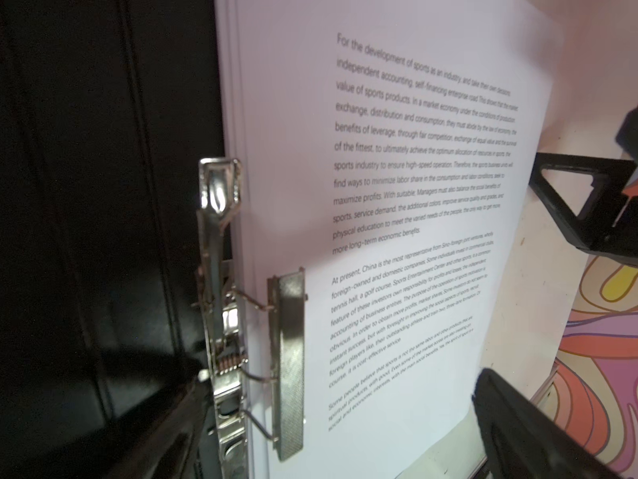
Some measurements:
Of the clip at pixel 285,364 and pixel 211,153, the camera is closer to pixel 211,153.
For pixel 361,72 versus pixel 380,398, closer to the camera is pixel 361,72.
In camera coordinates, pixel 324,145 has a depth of 9.7 cm.
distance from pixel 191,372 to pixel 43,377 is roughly 3.5 cm
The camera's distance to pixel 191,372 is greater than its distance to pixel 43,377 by 2.1 cm.
